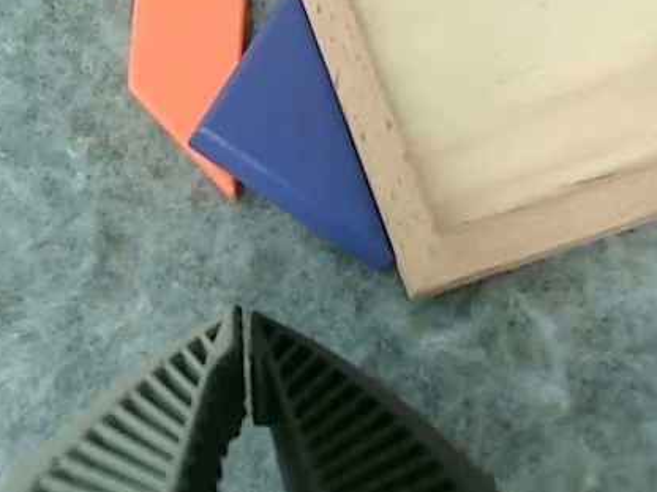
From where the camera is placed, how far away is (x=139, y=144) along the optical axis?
14.4 centimetres

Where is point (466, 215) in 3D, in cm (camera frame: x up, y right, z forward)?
(0.6, 2.6, 13.8)

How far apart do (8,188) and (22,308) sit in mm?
24

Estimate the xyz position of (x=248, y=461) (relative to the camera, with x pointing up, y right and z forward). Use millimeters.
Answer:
(-40, -15, 133)

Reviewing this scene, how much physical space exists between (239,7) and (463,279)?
2.84 inches

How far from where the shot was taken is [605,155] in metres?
0.140

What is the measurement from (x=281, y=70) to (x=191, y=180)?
0.092ft

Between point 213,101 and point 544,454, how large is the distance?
0.294ft

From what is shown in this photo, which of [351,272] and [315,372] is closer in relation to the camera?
[315,372]

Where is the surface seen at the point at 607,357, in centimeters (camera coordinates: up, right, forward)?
(-2.1, 5.1, 13.6)

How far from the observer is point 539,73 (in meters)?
0.142

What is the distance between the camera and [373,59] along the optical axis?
14.2 cm

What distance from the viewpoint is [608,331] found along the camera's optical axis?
0.136 meters

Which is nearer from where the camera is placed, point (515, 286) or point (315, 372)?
point (315, 372)

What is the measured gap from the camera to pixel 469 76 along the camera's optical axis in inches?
5.58

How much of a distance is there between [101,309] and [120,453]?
5.3cm

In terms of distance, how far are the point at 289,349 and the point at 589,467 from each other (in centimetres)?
6.2

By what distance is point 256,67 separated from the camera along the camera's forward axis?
0.447ft

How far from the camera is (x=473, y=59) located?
14.2cm

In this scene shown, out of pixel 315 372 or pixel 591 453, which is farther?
pixel 591 453

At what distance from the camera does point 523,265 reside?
0.137 m
